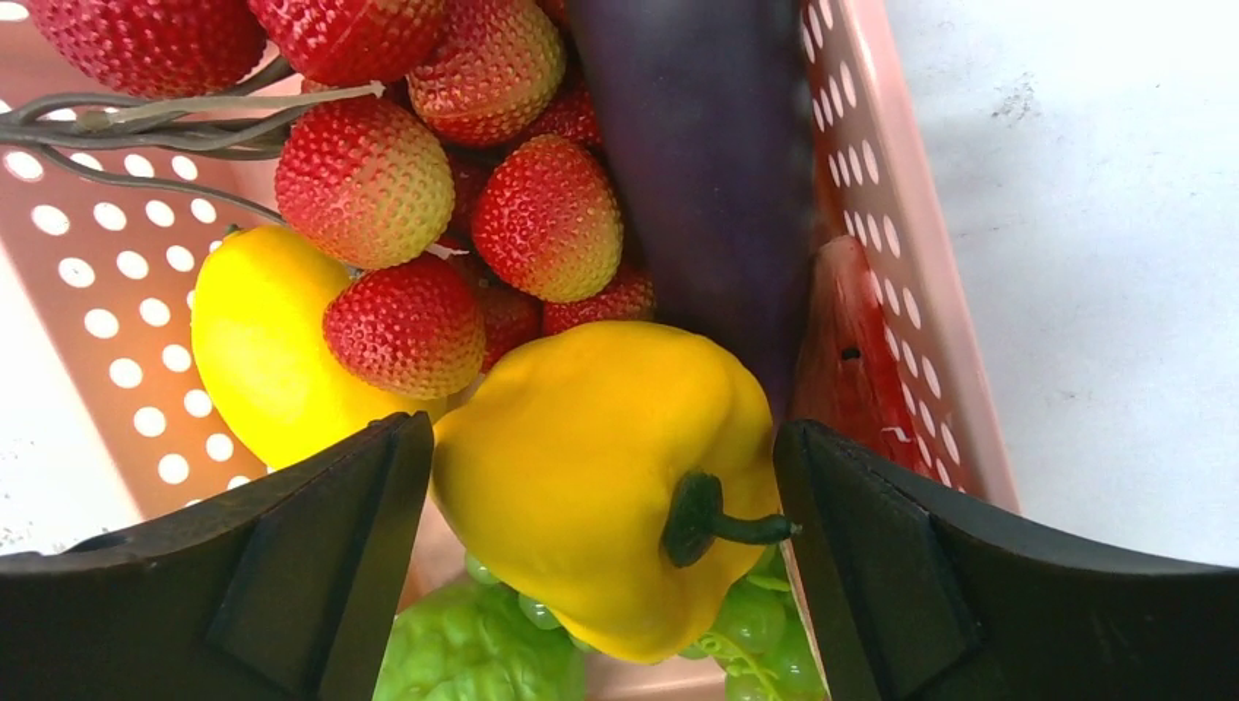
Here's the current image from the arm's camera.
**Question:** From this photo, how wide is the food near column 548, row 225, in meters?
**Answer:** 0.04 meters

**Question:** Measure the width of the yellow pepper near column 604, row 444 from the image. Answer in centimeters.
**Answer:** 8 centimeters

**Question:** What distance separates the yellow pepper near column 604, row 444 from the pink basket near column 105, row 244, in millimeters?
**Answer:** 161 millimeters

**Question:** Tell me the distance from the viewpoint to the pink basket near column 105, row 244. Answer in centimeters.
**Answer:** 18 centimeters

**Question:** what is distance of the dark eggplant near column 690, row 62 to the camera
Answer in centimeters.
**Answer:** 12 centimeters

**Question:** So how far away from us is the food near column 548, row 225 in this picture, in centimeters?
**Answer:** 15 centimeters

